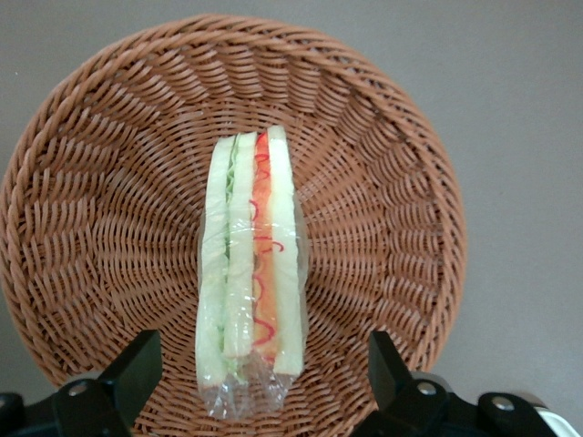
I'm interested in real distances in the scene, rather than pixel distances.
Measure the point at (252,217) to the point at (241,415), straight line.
Approximately 9 cm.
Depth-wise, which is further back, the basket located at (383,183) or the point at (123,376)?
The basket located at (383,183).
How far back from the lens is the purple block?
Not in frame.
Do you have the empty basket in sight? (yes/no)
No.
